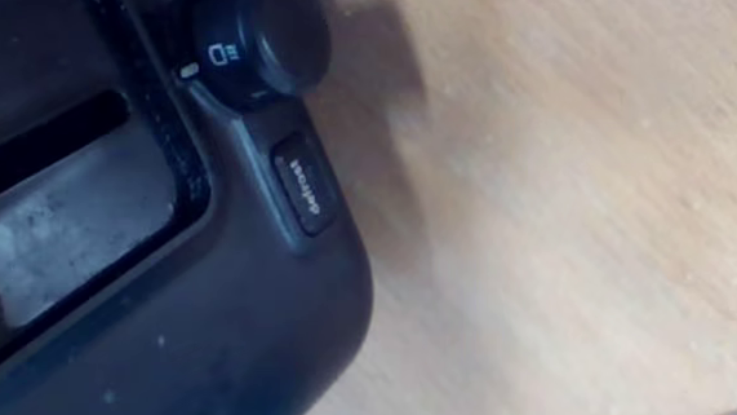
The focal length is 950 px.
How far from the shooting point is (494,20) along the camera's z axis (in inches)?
11.50

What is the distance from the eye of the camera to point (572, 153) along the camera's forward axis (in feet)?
0.97

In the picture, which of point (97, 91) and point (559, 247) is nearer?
point (97, 91)

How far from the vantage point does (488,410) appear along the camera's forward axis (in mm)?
365

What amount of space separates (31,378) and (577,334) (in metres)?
0.18

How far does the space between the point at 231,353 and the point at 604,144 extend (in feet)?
0.42

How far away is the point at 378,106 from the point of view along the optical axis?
33.1cm

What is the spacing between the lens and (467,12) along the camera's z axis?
0.30 meters

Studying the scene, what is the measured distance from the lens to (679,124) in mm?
274

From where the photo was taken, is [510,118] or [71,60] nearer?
[71,60]

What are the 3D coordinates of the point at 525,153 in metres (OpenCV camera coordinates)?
(0.051, -0.018, 0.306)

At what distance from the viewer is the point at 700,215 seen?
282 millimetres

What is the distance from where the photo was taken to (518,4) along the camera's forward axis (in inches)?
11.26

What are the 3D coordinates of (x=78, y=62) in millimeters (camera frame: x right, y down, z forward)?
(-68, -34, 238)

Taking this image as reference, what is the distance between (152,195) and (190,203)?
1.2cm

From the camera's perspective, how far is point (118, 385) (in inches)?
9.17

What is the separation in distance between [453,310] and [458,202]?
4.6cm

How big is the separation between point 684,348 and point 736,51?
0.10 meters

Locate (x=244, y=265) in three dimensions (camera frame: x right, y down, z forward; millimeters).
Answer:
(-34, 16, 267)

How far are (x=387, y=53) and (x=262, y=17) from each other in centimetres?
7.2
